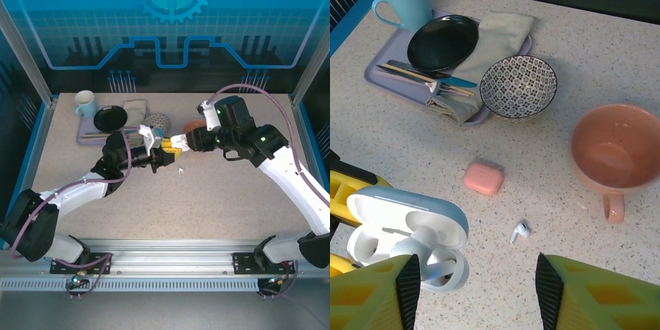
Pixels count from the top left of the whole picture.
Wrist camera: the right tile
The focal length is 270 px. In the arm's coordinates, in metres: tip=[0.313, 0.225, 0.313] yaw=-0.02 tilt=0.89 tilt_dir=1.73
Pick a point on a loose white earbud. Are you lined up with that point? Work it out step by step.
Loose white earbud: at (520, 230)
Where the gripper would land if lowered vertically: (525, 281)
Gap right in the image: about -0.001 m
Gap up in the image: about 0.067 m
Image right, in the arm's axes = (cos(yaw), sin(yaw)) = (cos(-0.02), sin(-0.02)) = (1.000, -0.020)
Image up, in the arm's axes = (-sin(yaw), cos(yaw)) = (0.020, 1.000)
Move = gap right * image right + gap up * image up = -0.001 * (1.000, -0.020) + 0.067 * (0.020, 1.000) = (0.000, 0.067) m
Goal = tip + move = (0.313, 0.225) + (0.000, 0.067) = (0.313, 0.292) m
Distance to move = sqrt(0.000^2 + 0.067^2) = 0.067 m
Lined up (within 0.02 m)? 0.067 >= 0.02, so no
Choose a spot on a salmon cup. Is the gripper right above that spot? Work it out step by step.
Salmon cup: at (620, 148)
Where the gripper would land if lowered vertically: (525, 281)
Gap right in the image: about 0.154 m
Gap up in the image: about 0.176 m
Image right, in the arm's axes = (cos(yaw), sin(yaw)) = (cos(-0.02), sin(-0.02)) = (1.000, -0.020)
Image up, in the arm's axes = (-sin(yaw), cos(yaw)) = (0.020, 1.000)
Move = gap right * image right + gap up * image up = 0.154 * (1.000, -0.020) + 0.176 * (0.020, 1.000) = (0.158, 0.173) m
Goal = tip + move = (0.313, 0.225) + (0.158, 0.173) = (0.471, 0.398) m
Distance to move = sqrt(0.158^2 + 0.173^2) = 0.234 m
Lined up (within 0.02 m)? 0.234 >= 0.02, so no
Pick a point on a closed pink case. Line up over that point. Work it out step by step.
Closed pink case: at (483, 177)
Where the gripper would land if lowered vertically: (525, 281)
Gap right in the image: about -0.049 m
Gap up in the image: about 0.147 m
Image right, in the arm's axes = (cos(yaw), sin(yaw)) = (cos(-0.02), sin(-0.02)) = (1.000, -0.020)
Image up, in the arm's axes = (-sin(yaw), cos(yaw)) = (0.020, 1.000)
Move = gap right * image right + gap up * image up = -0.049 * (1.000, -0.020) + 0.147 * (0.020, 1.000) = (-0.046, 0.148) m
Goal = tip + move = (0.313, 0.225) + (-0.046, 0.148) = (0.267, 0.373) m
Distance to move = sqrt((-0.046)^2 + 0.148^2) = 0.155 m
Lined up to begin with (within 0.02 m)? 0.155 >= 0.02, so no
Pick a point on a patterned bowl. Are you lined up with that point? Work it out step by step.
Patterned bowl: at (518, 86)
Where the gripper would land if lowered vertically: (525, 281)
Gap right in the image: about 0.017 m (measured in the arm's xy plane; from this camera angle, the point appears left of the landing spot)
Gap up in the image: about 0.308 m
Image right, in the arm's axes = (cos(yaw), sin(yaw)) = (cos(-0.02), sin(-0.02)) = (1.000, -0.020)
Image up, in the arm's axes = (-sin(yaw), cos(yaw)) = (0.020, 1.000)
Move = gap right * image right + gap up * image up = 0.017 * (1.000, -0.020) + 0.308 * (0.020, 1.000) = (0.023, 0.308) m
Goal = tip + move = (0.313, 0.225) + (0.023, 0.308) = (0.336, 0.533) m
Distance to move = sqrt(0.023^2 + 0.308^2) = 0.309 m
Lined up (within 0.02 m)? 0.309 >= 0.02, so no
